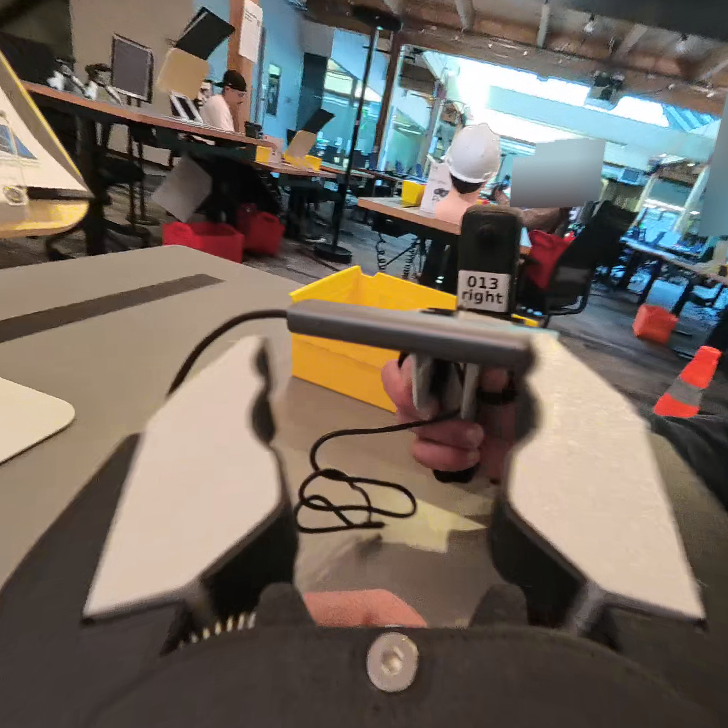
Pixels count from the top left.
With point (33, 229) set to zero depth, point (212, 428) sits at -9.2 inches.
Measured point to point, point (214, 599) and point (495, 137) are 71.5 inches apart.
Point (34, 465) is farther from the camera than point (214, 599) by 10.4 inches.
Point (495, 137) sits 61.6 inches from the camera.
